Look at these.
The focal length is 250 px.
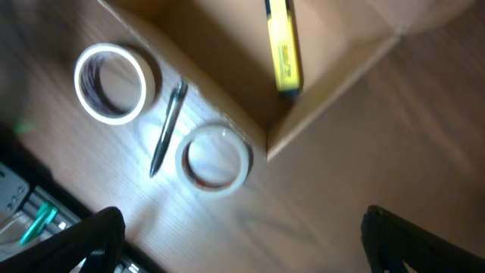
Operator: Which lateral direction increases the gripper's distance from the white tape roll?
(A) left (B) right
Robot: (B)
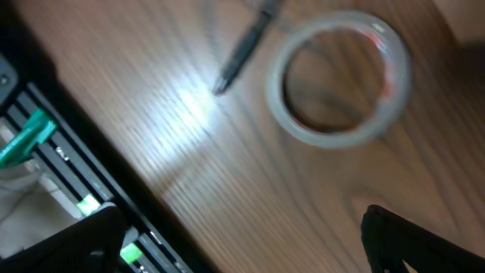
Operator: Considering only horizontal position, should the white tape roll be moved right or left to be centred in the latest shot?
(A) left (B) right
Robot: (A)
